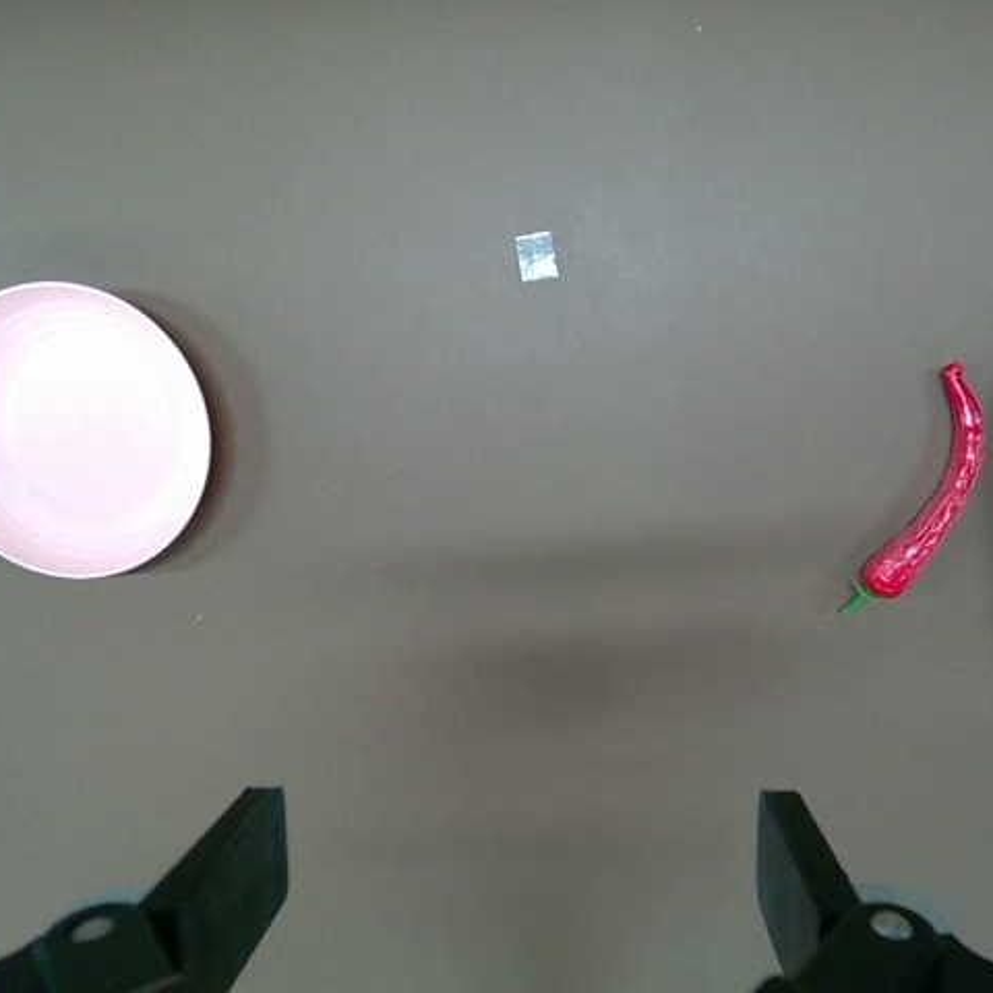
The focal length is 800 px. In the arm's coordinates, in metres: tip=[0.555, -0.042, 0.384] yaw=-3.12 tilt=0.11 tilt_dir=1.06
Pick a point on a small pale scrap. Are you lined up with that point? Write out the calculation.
Small pale scrap: at (538, 263)
Spot straight below the gripper: (591, 494)
Offset right in the image ≈ -0.032 m
Offset up in the image ≈ 0.153 m
Image right, in the arm's axes = (cos(yaw), sin(yaw)) = (cos(-3.12), sin(-3.12)) = (-1.000, -0.022)
Image up, in the arm's axes = (-sin(yaw), cos(yaw)) = (0.022, -1.000)
Move = offset right * image right + offset up * image up = -0.032 * (-1.000, -0.022) + 0.153 * (0.022, -1.000) = (0.035, -0.152) m
New position = tip + move = (0.555, -0.042) + (0.035, -0.152) = (0.590, -0.194) m
Length of the move = sqrt(0.035^2 + (-0.152)^2) = 0.156 m
Lined up (within 0.02 m)? 0.156 >= 0.02, so no
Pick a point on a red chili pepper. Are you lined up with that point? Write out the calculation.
Red chili pepper: at (888, 574)
Spot straight below the gripper: (591, 494)
Offset right in the image ≈ 0.195 m
Offset up in the image ≈ -0.052 m
Image right, in the arm's axes = (cos(yaw), sin(yaw)) = (cos(-3.12), sin(-3.12)) = (-1.000, -0.022)
Image up, in the arm's axes = (-sin(yaw), cos(yaw)) = (0.022, -1.000)
Move = offset right * image right + offset up * image up = 0.195 * (-1.000, -0.022) + (-0.052) * (0.022, -1.000) = (-0.196, 0.048) m
New position = tip + move = (0.555, -0.042) + (-0.196, 0.048) = (0.359, 0.006) m
Length of the move = sqrt((-0.196)^2 + 0.048^2) = 0.202 m
Lined up (within 0.02 m)? 0.202 >= 0.02, so no
